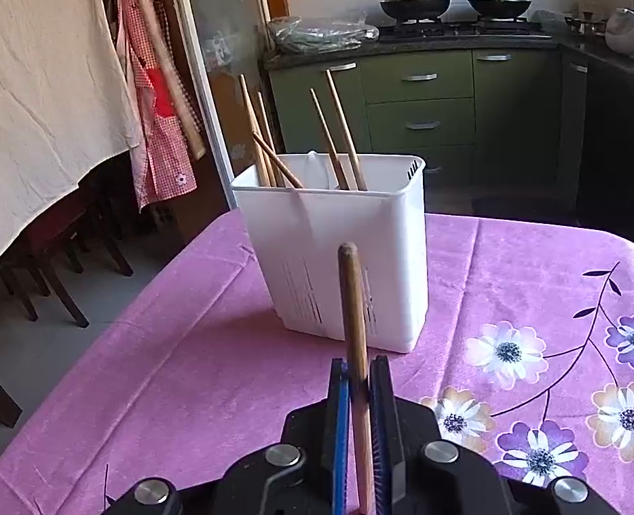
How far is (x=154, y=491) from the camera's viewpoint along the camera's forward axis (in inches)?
2.72

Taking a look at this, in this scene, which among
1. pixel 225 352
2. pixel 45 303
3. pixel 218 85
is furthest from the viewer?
pixel 45 303

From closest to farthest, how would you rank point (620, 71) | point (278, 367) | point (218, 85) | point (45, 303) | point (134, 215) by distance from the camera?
point (278, 367) < point (620, 71) < point (218, 85) < point (45, 303) < point (134, 215)

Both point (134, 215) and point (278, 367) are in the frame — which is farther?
point (134, 215)

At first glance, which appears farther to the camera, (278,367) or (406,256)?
(278,367)

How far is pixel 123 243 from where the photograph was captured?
89.79 inches

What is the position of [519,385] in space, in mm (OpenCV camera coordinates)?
(160, 102, 293)

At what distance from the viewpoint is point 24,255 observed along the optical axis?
1.571m

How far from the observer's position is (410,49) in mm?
1549

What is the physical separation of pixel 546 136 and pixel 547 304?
1600mm

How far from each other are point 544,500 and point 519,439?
0.234 m

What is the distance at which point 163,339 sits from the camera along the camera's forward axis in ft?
1.410

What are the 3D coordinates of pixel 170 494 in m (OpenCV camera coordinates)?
(-0.030, 0.046, 0.069)

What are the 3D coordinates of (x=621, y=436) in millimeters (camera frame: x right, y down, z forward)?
(222, 132, 227)

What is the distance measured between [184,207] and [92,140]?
17.97 inches

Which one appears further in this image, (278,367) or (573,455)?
(278,367)

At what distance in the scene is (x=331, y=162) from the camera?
1.080ft

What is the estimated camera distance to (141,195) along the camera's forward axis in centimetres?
131.8

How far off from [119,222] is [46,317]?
71.1 centimetres

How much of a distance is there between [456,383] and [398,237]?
13.2cm

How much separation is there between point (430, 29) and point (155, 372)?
6.081 ft

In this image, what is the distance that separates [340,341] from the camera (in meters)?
0.379

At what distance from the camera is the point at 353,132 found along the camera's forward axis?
1.818m
